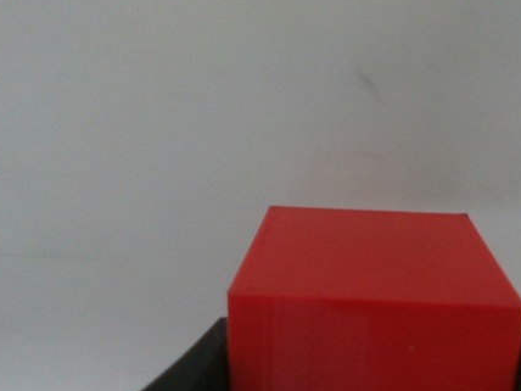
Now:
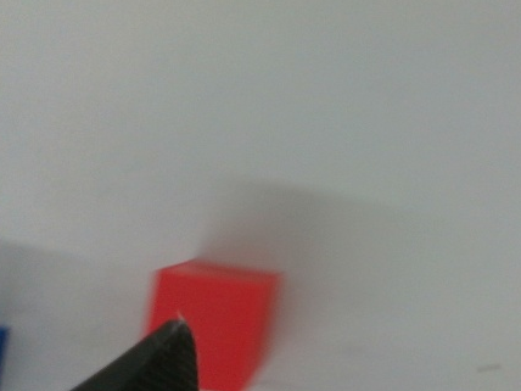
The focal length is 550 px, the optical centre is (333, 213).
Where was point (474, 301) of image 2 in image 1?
[223, 142]
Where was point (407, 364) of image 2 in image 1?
[139, 257]
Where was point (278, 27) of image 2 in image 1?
out of view
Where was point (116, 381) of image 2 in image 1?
on the gripper
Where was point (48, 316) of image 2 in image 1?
out of view
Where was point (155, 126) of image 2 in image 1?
out of view
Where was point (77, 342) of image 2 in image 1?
out of view
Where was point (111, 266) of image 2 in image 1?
out of view
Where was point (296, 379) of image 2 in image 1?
out of view
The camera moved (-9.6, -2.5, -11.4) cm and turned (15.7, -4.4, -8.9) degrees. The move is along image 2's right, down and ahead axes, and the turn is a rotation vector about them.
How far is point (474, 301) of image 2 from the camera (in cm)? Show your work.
In image 1: (223, 142)
Lens distortion: small
Corrected for the turn = (223, 142) rotated by (-15.7, 4.4, 8.9) degrees = (267, 280)
Shift in x = 267 - 474 = -207 px
Pixels from centre = 267 - 333 = -66 px
Depth = (focal length × move right - pixels from centre × move ahead) / shift = (550 × (-9.6) - (-66) × (-11.4)) / (-207) = (-5280 - 752.4) / (-207) = -6032.4 / (-207) = 29.1 cm
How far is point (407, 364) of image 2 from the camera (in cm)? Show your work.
In image 1: (139, 257)
Lens distortion: small
Corrected for the turn = (139, 257) rotated by (-15.7, 4.4, 8.9) degrees = (160, 383)
Shift in x = 160 - 407 = -247 px
Pixels from centre = 160 - 333 = -173 px
Depth = (focal length × move right - pixels from centre × move ahead) / shift = (550 × (-9.6) - (-173) × (-11.4)) / (-247) = (-5280 - 1972.2) / (-247) = -7252.2 / (-247) = 29.4 cm
